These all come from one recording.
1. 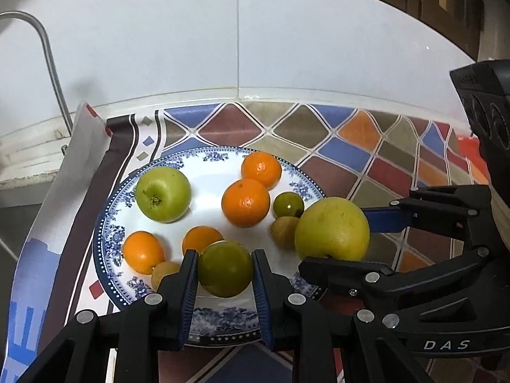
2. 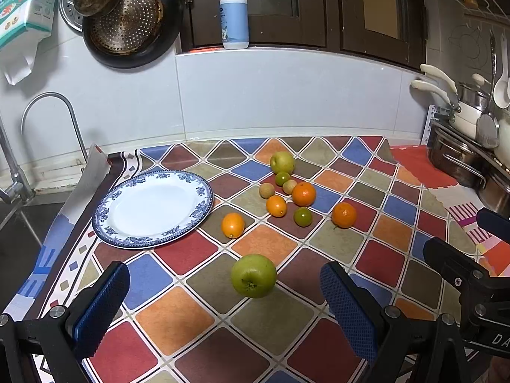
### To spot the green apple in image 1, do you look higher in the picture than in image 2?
yes

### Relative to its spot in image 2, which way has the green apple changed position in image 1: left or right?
left

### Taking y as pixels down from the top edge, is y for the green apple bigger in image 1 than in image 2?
no

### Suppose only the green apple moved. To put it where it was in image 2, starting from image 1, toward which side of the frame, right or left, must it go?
right

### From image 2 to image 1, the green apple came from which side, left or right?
right

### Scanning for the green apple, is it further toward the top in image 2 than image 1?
no

